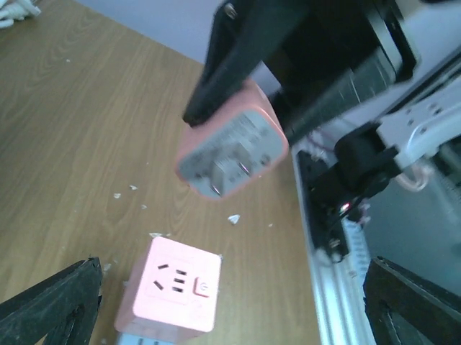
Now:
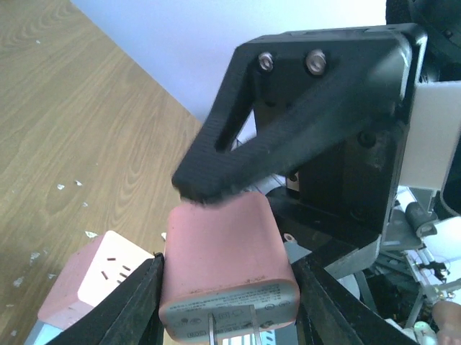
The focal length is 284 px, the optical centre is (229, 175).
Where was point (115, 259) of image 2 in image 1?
[167, 265]
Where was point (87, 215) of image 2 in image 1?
[148, 217]
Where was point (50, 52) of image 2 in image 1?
[81, 66]
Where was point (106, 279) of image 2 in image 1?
[161, 289]
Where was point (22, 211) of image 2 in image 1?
[87, 228]
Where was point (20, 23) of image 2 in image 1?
[49, 48]
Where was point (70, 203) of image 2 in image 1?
[130, 208]
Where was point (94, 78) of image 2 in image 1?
[128, 77]
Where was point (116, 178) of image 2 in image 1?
[170, 172]
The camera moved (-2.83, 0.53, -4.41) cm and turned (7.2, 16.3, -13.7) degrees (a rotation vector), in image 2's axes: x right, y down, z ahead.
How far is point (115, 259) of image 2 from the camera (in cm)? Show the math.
In image 1: (167, 265)
Lens distortion: small
Corrected for the turn = (167, 265) rotated by (-7.2, -16.3, 13.7) degrees = (40, 289)
Disparity in x = 40 − 115 = -75 px
Pixels from centre = 40 − 229 = -189 px
Depth = (focal length × move right − pixels from centre × move ahead) / disparity = (284 × (-2.83) − (-189) × (-4.41)) / (-75) = (-803.72 − 833.49) / (-75) = -1637.21 / (-75) = 21.8 cm
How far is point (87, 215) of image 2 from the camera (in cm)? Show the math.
In image 1: (148, 217)
Lens distortion: small
Corrected for the turn = (148, 217) rotated by (-7.2, -16.3, 13.7) degrees = (33, 228)
Disparity in x = 33 − 87 = -54 px
Pixels from centre = 33 − 229 = -196 px
Depth = (focal length × move right − pixels from centre × move ahead) / disparity = (284 × (-2.83) − (-196) × (-4.41)) / (-54) = (-803.72 − 864.36) / (-54) = -1668.08 / (-54) = 30.9 cm
